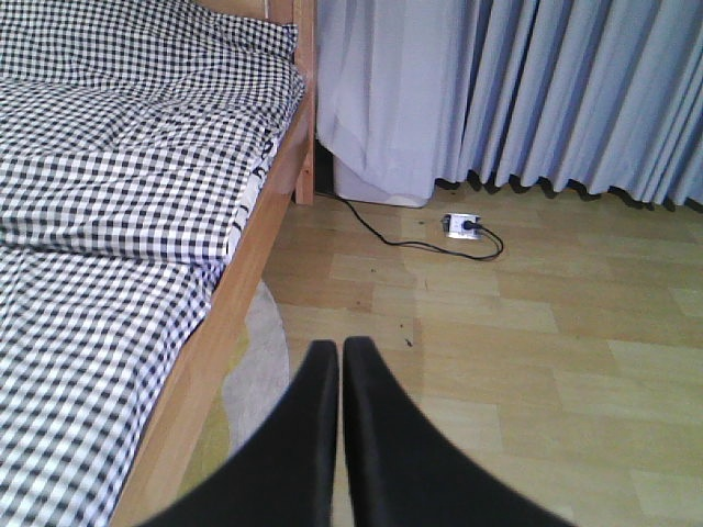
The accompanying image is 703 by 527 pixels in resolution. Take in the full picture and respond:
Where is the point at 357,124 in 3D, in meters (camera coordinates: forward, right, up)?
(1.751, 0.056, 0.369)

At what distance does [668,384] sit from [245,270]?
3.415 feet

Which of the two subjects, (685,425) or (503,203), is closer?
(685,425)

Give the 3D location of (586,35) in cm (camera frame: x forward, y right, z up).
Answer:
(172.4, 76.9, 63.9)

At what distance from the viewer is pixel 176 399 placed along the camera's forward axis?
760 millimetres

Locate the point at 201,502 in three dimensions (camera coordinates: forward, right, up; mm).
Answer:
(63, -16, -30)

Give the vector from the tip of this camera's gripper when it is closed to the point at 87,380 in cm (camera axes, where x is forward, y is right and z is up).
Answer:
(51.8, -29.4, -13.4)

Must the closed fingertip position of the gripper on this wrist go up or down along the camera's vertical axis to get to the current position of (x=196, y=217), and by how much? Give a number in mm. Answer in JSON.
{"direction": "up", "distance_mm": 63}

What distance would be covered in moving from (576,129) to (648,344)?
0.780 meters

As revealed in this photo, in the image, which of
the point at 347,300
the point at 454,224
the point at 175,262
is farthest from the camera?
the point at 454,224

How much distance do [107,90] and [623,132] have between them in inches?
63.10

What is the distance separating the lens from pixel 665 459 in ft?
3.772

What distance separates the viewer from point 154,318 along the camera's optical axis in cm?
73.3

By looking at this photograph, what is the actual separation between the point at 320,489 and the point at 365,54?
170.3 cm

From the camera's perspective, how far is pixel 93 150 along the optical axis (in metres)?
0.893

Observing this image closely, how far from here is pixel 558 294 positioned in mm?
1579

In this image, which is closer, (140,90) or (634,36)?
(140,90)

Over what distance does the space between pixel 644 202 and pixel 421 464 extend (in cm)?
218.3

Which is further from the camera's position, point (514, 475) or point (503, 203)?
point (503, 203)

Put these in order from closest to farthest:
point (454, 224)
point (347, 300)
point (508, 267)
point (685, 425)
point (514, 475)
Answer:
1. point (514, 475)
2. point (685, 425)
3. point (347, 300)
4. point (508, 267)
5. point (454, 224)

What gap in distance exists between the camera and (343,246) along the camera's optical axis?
172.6 cm

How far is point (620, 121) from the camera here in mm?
1834

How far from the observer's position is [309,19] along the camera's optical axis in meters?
1.562

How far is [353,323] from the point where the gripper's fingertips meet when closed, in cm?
133.7

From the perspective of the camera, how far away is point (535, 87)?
5.953ft

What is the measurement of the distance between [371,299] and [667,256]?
99.2cm

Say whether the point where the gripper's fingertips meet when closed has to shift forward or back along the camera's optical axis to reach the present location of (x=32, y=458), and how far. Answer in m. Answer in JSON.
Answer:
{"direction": "forward", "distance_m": 0.435}
